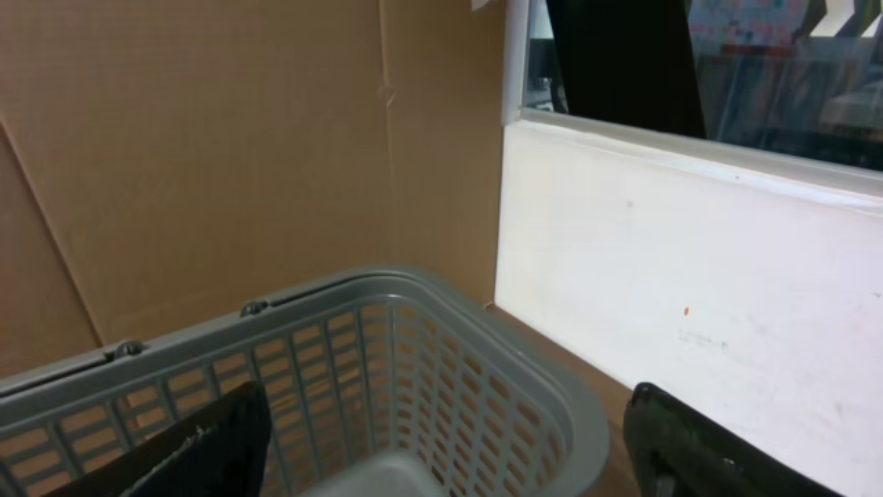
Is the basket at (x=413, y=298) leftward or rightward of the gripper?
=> left
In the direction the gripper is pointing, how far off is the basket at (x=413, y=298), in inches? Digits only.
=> 12.4
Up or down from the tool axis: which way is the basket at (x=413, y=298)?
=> down
